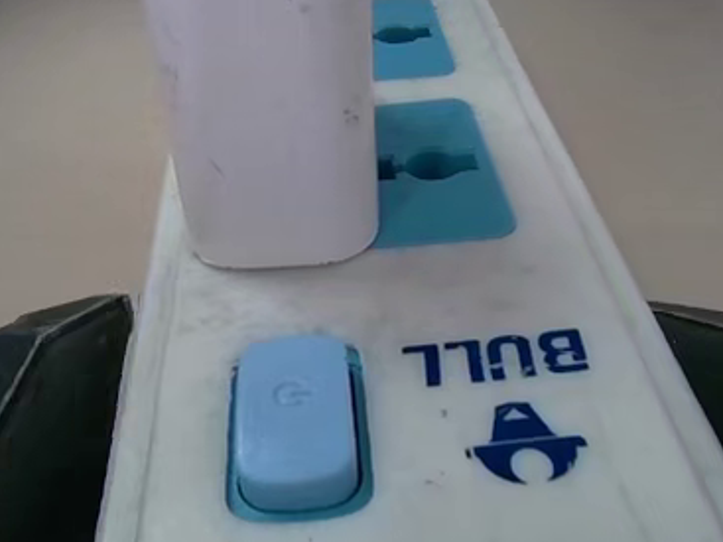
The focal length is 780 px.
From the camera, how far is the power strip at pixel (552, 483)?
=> Approximately 6.5 cm.
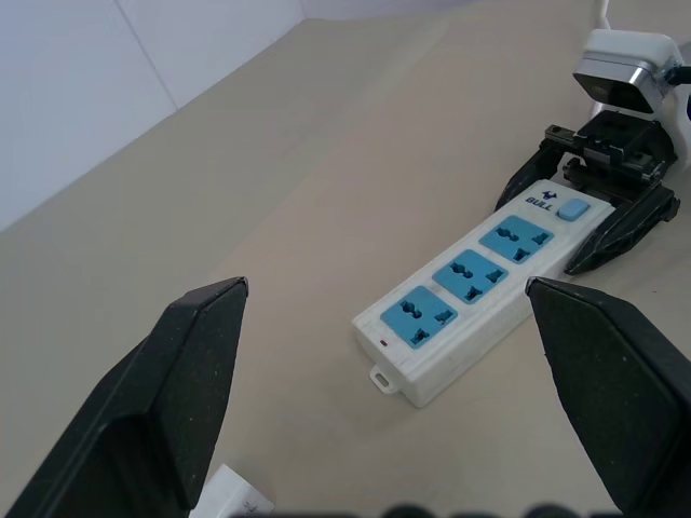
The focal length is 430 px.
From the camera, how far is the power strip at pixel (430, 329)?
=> Approximately 23.5 cm.
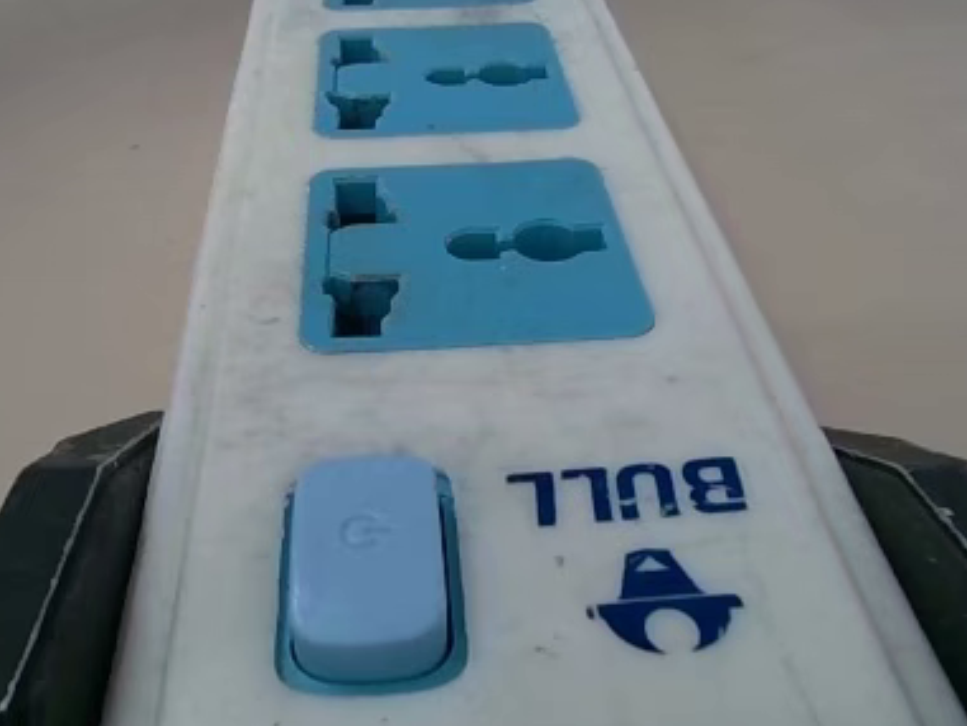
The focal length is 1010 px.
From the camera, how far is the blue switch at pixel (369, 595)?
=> Approximately 6.7 cm.
